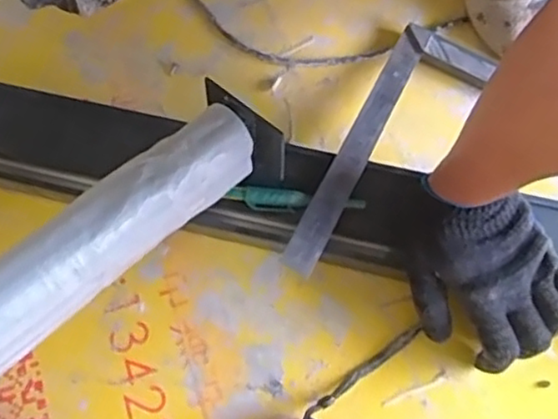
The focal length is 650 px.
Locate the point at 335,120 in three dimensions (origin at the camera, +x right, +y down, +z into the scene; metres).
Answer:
(0.056, -0.088, 0.643)

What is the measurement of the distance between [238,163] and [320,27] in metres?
0.232

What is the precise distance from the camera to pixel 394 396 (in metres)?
0.573

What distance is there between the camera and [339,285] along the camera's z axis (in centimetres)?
60.3

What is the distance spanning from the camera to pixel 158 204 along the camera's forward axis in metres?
0.469

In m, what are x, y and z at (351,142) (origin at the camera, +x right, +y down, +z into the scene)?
(0.066, -0.062, 0.596)

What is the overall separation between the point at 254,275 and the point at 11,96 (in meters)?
0.297

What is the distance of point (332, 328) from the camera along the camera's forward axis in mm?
587

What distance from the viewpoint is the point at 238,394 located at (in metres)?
0.571

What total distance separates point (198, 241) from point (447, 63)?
30.5cm

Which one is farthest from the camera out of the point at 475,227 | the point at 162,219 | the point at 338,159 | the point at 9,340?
the point at 338,159

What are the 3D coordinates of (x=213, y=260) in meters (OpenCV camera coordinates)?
(-0.059, 0.045, 0.601)

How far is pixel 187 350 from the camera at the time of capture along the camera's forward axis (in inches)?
22.87

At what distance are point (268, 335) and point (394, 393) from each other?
0.377 ft

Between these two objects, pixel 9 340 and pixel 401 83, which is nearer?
pixel 9 340

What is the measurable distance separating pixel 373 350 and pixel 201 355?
147 millimetres

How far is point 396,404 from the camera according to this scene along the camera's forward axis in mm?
569

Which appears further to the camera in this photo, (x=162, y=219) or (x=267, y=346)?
(x=267, y=346)

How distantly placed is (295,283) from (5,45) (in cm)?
39.3

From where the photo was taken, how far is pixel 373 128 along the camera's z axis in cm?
60.6

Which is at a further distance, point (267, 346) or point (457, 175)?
point (267, 346)

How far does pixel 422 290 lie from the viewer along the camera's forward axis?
0.547 metres

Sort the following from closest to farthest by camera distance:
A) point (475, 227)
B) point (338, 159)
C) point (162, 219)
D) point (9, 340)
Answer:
1. point (9, 340)
2. point (162, 219)
3. point (475, 227)
4. point (338, 159)
